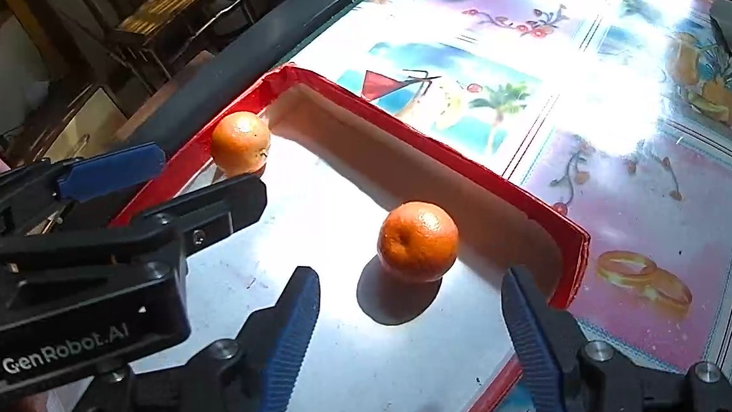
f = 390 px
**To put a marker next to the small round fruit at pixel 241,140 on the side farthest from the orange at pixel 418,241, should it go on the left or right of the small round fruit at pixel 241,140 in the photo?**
left

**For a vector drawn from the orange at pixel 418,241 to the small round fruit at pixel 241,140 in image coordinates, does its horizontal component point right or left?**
left

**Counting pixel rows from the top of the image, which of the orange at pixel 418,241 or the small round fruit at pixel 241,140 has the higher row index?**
the orange

